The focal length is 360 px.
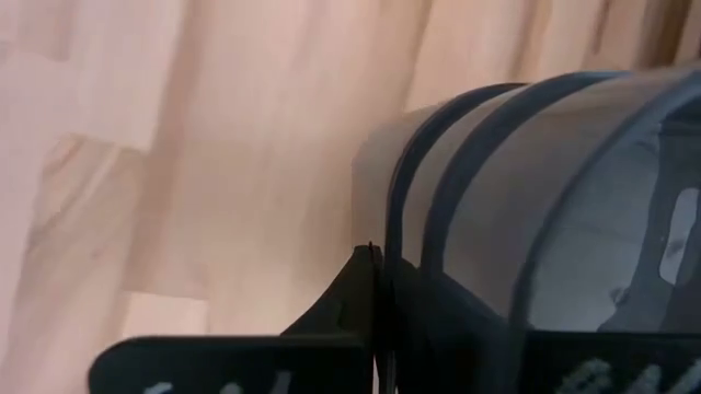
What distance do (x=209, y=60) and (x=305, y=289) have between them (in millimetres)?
144

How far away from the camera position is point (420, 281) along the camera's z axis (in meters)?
0.08

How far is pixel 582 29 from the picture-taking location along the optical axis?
0.27 m

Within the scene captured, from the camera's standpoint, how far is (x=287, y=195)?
8.41 inches

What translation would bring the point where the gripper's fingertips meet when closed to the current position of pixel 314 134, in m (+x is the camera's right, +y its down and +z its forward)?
(-0.030, -0.058, 0.106)

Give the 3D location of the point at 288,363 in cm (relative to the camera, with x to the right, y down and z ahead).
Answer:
(-0.6, 1.6, 3.5)

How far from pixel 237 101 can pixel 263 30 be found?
4.3 cm

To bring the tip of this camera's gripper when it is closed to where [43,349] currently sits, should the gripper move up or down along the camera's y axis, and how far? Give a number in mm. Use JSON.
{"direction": "down", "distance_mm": 59}

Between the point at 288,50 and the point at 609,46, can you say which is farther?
the point at 609,46

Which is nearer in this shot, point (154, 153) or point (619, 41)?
point (154, 153)

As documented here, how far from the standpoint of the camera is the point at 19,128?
0.554ft

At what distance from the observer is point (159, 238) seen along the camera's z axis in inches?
7.60

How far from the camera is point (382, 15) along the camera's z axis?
221mm

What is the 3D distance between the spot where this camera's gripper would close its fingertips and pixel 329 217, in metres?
0.12

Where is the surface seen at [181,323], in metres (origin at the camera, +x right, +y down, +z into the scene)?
(-0.095, 0.071, 0.201)

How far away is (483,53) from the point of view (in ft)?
0.81

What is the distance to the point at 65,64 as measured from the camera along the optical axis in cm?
17.2

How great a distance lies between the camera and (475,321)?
63 mm

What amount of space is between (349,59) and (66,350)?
0.738 feet

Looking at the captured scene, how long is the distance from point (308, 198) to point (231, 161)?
0.163 feet

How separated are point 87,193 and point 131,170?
2.4 cm

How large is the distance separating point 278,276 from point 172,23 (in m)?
0.15

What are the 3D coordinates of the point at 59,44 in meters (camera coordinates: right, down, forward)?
(-0.140, -0.075, 0.171)

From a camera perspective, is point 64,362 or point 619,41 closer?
point 64,362

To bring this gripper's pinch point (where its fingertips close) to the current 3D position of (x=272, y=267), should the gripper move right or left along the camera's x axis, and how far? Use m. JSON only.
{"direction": "left", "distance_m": 0.056}
